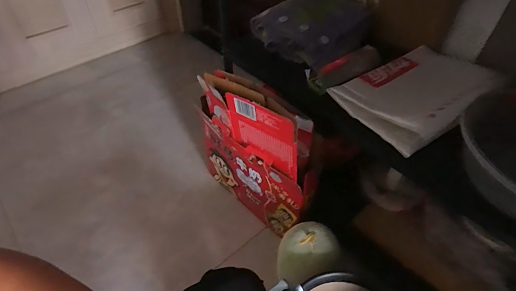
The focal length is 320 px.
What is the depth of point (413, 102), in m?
0.676
